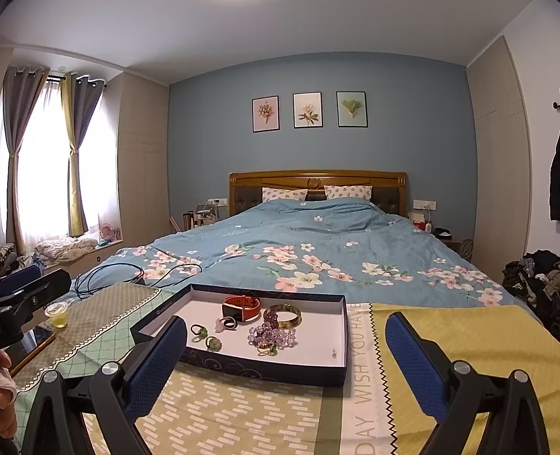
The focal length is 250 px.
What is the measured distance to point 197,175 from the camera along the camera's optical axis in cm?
280.3

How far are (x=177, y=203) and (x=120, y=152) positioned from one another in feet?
3.383

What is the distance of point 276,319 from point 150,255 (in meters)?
0.968

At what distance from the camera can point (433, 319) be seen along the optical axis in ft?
1.096

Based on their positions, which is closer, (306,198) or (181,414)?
(181,414)

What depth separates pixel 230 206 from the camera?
2.631 meters

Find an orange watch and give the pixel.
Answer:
(241, 306)

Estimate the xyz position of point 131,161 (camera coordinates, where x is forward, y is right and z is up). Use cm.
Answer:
(229.7, -163.5, 76.6)

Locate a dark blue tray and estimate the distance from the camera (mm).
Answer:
(267, 367), 240 mm

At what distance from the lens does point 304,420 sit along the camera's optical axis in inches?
7.27

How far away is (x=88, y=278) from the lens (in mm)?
801

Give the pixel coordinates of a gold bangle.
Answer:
[283, 315]

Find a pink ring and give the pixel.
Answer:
(221, 323)

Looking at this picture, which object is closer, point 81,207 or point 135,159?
point 81,207

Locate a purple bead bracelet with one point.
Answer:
(272,335)

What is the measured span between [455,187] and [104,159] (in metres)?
3.771

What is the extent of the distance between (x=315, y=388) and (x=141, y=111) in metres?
3.111

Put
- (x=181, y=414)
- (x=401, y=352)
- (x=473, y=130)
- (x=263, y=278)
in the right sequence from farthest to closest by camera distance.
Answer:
(x=473, y=130)
(x=263, y=278)
(x=181, y=414)
(x=401, y=352)

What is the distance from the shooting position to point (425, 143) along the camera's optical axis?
207.8 cm

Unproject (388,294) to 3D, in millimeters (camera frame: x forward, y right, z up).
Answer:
(616, 301, -181)

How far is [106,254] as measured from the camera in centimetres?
200.2

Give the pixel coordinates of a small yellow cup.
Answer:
(57,314)

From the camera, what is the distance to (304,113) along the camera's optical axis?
2.358m
